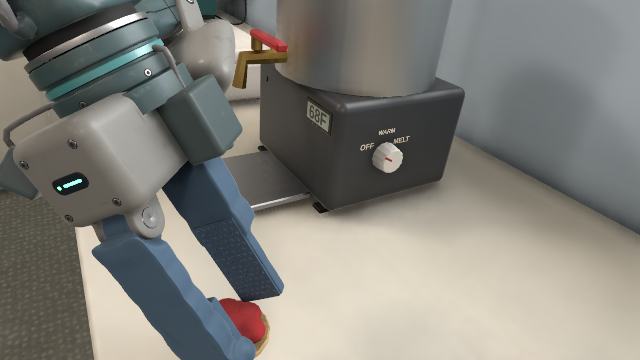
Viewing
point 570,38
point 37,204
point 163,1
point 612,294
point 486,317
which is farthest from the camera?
point 37,204

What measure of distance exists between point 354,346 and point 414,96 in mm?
267

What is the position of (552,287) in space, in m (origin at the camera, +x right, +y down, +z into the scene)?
(0.227, 0.105, 0.401)

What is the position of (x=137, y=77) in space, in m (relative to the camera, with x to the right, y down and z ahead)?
(-0.085, -0.047, 0.190)

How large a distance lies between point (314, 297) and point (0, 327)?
1.400 m

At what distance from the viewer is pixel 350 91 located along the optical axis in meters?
0.424

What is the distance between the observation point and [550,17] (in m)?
0.537

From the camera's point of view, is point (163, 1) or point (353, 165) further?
point (353, 165)

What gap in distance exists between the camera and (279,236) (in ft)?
1.416

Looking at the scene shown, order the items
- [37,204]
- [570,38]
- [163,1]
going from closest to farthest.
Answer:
1. [163,1]
2. [570,38]
3. [37,204]

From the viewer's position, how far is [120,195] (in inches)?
6.84

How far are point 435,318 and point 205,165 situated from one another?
241 mm

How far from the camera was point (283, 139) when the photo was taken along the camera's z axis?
1.725ft

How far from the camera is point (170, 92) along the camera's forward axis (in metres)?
0.199

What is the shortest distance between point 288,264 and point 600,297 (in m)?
0.302

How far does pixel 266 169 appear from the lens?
52.6 centimetres

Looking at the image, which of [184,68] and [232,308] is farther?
[232,308]

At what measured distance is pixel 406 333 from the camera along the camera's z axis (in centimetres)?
33.8

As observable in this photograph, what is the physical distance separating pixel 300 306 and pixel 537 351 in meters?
0.197

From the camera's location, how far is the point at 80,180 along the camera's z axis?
172mm

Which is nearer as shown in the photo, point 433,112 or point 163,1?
point 163,1

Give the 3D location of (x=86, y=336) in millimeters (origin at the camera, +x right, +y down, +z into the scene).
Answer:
(-729, 489, 1282)

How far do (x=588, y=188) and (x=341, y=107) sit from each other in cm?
36.6
